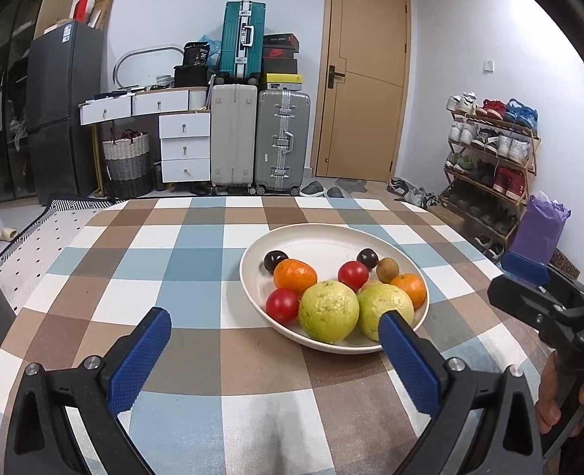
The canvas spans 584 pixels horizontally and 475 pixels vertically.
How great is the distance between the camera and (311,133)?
2.02 m

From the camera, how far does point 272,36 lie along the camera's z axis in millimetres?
1320

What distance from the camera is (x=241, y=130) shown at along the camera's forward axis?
1451 millimetres

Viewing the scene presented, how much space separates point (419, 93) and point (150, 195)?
249.5 cm

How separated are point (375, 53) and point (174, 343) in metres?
2.50

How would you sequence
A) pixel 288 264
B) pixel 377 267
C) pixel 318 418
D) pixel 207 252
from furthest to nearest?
pixel 207 252 → pixel 377 267 → pixel 288 264 → pixel 318 418

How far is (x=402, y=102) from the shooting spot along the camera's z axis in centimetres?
200.8

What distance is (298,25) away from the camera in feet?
4.88

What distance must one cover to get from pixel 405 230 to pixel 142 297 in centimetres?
40.9

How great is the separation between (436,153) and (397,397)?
7.224ft

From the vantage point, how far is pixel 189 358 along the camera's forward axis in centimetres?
16.5

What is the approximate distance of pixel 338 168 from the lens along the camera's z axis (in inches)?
88.14

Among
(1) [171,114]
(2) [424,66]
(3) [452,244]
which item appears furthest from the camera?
(2) [424,66]

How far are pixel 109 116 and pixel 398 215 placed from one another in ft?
5.43

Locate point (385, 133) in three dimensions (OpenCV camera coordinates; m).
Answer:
(0.924, -1.004, 2.153)

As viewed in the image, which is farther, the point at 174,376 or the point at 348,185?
the point at 348,185

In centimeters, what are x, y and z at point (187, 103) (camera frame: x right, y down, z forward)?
(-63.1, -83.2, 127.8)

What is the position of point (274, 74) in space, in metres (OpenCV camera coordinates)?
(-0.099, -1.082, 1.396)

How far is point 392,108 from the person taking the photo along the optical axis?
2.04 metres

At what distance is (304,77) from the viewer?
1748 mm

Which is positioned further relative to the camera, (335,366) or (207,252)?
(207,252)

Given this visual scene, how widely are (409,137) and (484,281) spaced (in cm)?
231.8

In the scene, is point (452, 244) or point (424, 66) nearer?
point (452, 244)
